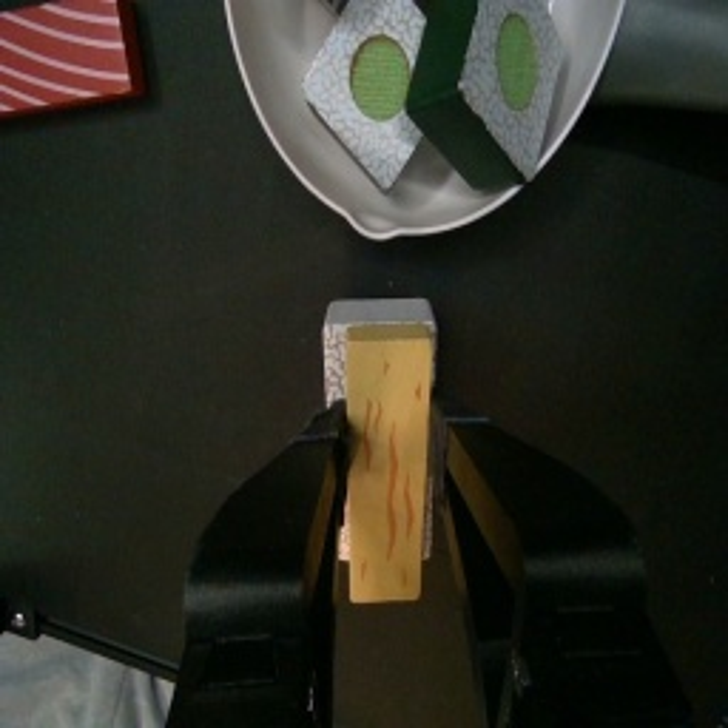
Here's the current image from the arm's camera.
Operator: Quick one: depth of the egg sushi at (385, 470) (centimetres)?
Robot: 13.8cm
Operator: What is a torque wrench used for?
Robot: It is used to tighten a bolt or nut to a set torque.
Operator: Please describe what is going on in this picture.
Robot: A black gripper is positioned around a yellow block with orange-brown streaks, which sits with a speckled white block on a dark surface. Beyond it is a pale dish holding dark green and speckled pieces that look like toy sushi rolls. Part of a red piece with white stripes shows in the upper left corner.
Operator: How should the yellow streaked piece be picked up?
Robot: Grip it gently by its two long sides and keep it level so it stays together with the speckled piece under it.
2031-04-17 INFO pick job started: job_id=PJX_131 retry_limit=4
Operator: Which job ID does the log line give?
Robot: The job ID in the log line is PJX_131.
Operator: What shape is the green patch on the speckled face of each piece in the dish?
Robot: Round or oval
